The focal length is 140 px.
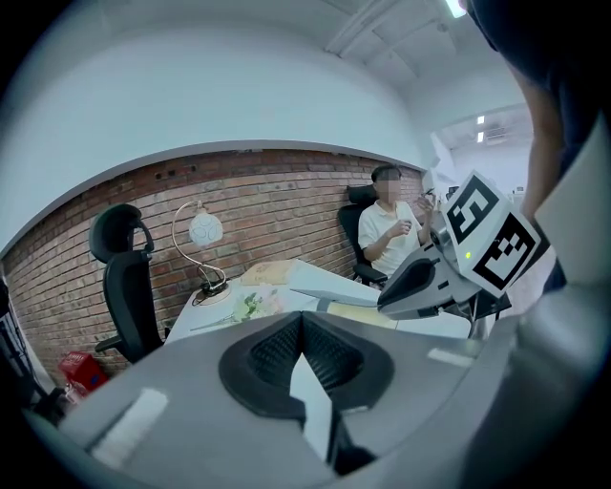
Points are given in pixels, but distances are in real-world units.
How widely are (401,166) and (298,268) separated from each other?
6.537 feet

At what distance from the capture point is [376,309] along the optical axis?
0.178m

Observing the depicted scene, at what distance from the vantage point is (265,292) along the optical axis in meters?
0.344

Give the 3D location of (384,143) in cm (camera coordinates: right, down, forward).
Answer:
(82.6, -99.8, 116.2)

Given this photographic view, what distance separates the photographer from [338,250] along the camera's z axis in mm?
1065

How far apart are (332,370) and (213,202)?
82.0 centimetres

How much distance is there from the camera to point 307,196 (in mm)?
926

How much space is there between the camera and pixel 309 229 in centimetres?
94.1

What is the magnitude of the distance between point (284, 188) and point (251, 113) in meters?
0.471

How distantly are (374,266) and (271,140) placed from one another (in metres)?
0.987

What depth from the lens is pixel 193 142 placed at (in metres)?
0.483

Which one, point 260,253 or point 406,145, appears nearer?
point 260,253

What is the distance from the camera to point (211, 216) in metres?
0.515

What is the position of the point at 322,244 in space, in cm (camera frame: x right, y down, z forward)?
(14.1, 0.7, 99.3)

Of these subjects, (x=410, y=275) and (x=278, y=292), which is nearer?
(x=410, y=275)

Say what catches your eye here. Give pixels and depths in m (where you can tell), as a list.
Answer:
- black chair (125,278)
- globe lamp (204,229): 0.475 m

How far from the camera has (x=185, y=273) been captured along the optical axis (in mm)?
614
